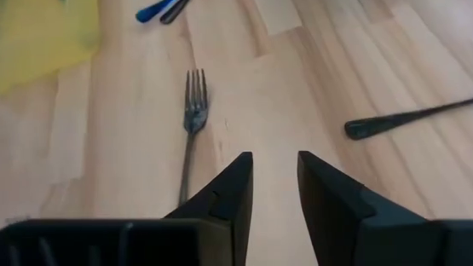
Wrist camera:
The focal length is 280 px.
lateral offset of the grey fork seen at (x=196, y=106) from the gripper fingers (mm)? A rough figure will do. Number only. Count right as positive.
-70
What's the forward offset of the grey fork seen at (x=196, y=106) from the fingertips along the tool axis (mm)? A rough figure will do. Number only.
183
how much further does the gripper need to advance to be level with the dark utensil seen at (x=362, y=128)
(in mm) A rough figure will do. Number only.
134
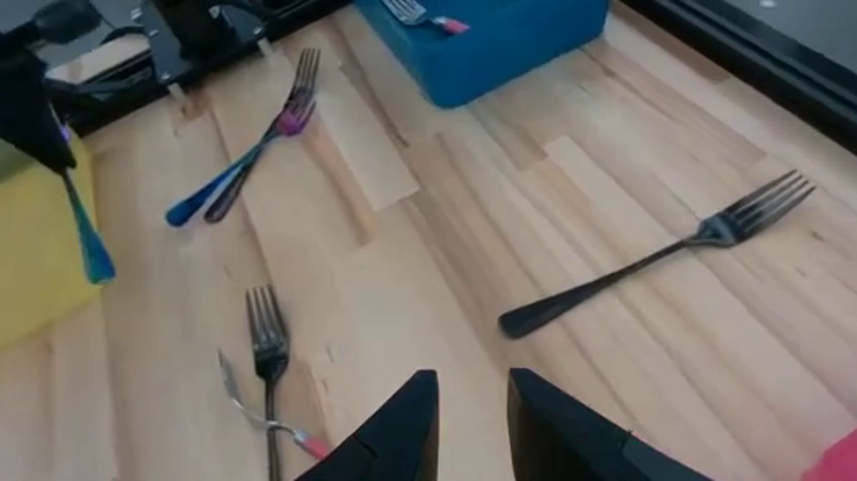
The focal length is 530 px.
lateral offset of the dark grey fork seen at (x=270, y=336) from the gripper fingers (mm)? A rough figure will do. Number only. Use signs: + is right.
-121
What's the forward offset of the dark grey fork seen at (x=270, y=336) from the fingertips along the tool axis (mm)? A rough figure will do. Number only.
241
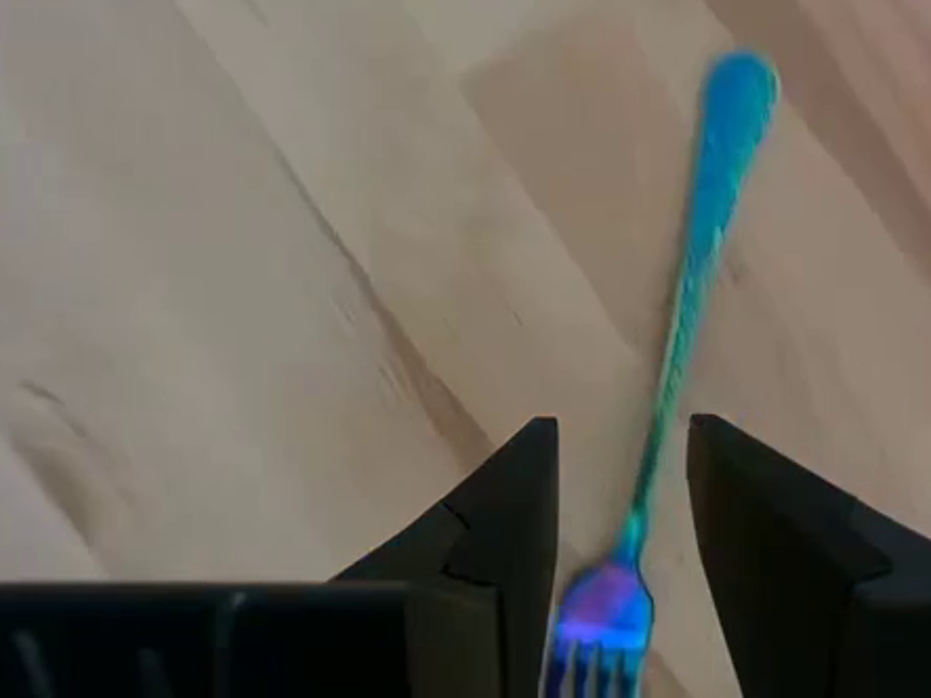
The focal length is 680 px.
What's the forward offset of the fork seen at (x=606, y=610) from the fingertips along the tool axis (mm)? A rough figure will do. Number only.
40
